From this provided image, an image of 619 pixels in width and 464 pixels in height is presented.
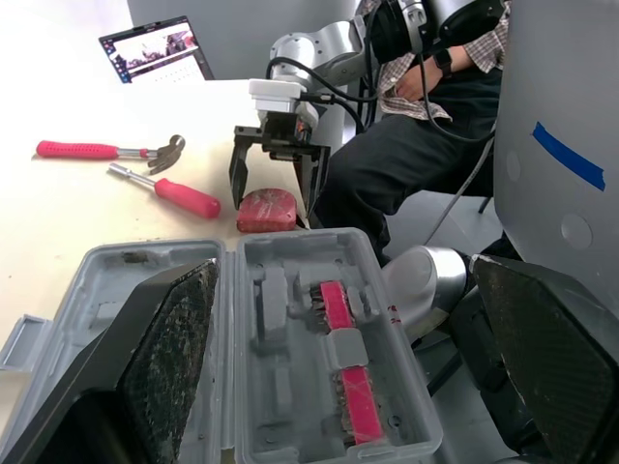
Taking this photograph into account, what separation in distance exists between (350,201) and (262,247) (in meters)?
0.550

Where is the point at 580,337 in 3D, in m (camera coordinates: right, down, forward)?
(0.046, 0.018, 0.064)

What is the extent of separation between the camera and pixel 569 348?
0.067 metres

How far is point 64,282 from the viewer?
0.312 m

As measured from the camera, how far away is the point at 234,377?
0.238 metres

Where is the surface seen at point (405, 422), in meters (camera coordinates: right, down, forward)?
(0.055, 0.111, 0.221)

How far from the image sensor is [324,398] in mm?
235

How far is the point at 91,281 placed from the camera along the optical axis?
11.78 inches

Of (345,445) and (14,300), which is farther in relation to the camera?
(14,300)

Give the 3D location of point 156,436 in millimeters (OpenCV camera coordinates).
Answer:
(-26, 35, 64)

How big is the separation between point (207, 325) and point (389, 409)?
0.566ft

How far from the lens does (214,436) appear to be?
210 millimetres

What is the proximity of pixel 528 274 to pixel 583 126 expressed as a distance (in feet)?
0.504

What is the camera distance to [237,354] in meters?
0.252

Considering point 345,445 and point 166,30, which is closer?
point 345,445

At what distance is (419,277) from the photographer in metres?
0.415

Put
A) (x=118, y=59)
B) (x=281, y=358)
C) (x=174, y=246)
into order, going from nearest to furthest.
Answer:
(x=281, y=358) < (x=174, y=246) < (x=118, y=59)

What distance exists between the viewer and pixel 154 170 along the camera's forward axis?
443 millimetres

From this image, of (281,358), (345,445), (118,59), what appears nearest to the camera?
(345,445)

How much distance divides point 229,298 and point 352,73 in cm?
26.3

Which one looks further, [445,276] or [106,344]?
[445,276]

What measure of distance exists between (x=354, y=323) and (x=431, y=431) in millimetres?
84
